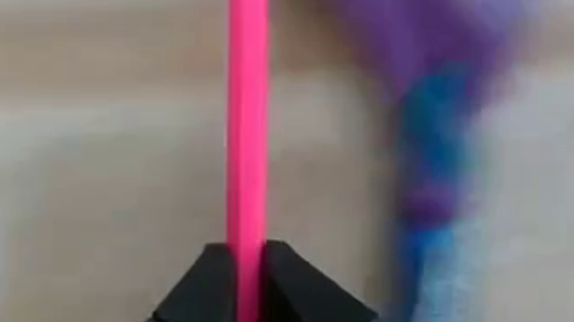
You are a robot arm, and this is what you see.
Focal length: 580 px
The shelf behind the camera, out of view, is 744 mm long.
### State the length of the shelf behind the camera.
The shelf behind the camera is 744 mm long.

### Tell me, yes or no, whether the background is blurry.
Yes, the background is blurry.

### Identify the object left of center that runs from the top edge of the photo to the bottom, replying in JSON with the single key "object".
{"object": "bright pink stick, like a pencil"}

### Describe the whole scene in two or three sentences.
A bright pink, pencil-like stick stands upright between the black tips of a gripper at the bottom of the photo. To the right is a very blurry object or group of objects in purple and blue. The background is a blurred mix of beige, tan and grey.

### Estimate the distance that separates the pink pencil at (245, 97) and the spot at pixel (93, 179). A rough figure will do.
6cm

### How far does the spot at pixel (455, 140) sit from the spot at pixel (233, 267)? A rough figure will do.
8cm

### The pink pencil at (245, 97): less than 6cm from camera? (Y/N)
N

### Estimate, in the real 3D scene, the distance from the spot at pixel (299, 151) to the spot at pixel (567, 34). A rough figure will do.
7cm

